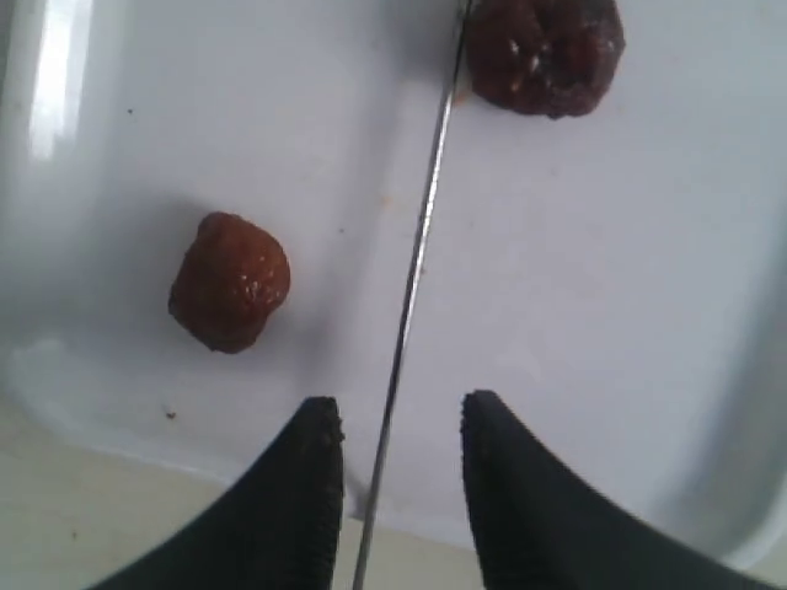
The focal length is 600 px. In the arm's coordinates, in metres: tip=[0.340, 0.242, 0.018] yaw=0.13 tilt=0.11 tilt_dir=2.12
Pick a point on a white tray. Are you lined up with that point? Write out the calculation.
White tray: at (605, 285)
Where the gripper would land: (401, 375)
Gap right in the picture ≈ 0.048 m
Gap up in the picture ≈ 0.024 m
Picture right, in the arm's axes = (cos(yaw), sin(yaw)) = (cos(0.13), sin(0.13)) = (0.992, 0.130)
Picture up, in the arm's axes = (-sin(yaw), cos(yaw)) = (-0.130, 0.992)
Move = gap right × picture right + gap up × picture up = 0.048 × (0.992, 0.130) + 0.024 × (-0.130, 0.992) = (0.044, 0.030) m
Goal = tip + move = (0.340, 0.242) + (0.044, 0.030) = (0.384, 0.272) m
Distance to move = √(0.044² + 0.030²) = 0.053 m
Lined up (within 0.02 m)? 0.053 ≥ 0.02, so no
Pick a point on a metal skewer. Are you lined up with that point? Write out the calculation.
Metal skewer: at (446, 103)
Where the gripper would land: (401, 375)
Gap right in the picture ≈ 0.009 m
Gap up in the picture ≈ 0.065 m
Picture right, in the arm's axes = (cos(yaw), sin(yaw)) = (cos(0.13), sin(0.13)) = (0.992, 0.130)
Picture up, in the arm's axes = (-sin(yaw), cos(yaw)) = (-0.130, 0.992)
Move = gap right × picture right + gap up × picture up = 0.009 × (0.992, 0.130) + 0.065 × (-0.130, 0.992) = (0.000, 0.066) m
Goal = tip + move = (0.340, 0.242) + (0.000, 0.066) = (0.340, 0.308) m
Distance to move = √(0.000² + 0.066²) = 0.066 m
Lined up (within 0.02 m)? 0.066 ≥ 0.02, so no
